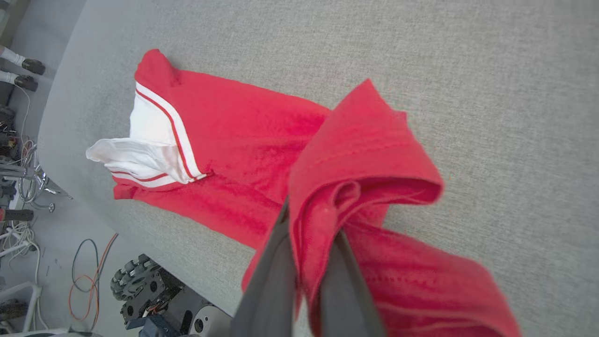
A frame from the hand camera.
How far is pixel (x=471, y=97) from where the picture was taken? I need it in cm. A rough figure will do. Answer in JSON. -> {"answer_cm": 16}
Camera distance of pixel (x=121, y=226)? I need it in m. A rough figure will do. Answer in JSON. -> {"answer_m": 0.32}
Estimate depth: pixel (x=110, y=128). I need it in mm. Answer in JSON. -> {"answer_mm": 335}
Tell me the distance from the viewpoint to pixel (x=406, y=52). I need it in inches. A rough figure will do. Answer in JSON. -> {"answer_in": 7}
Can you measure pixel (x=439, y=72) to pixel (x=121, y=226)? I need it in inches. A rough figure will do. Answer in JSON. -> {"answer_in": 16}
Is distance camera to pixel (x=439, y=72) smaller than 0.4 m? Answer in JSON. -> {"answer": true}
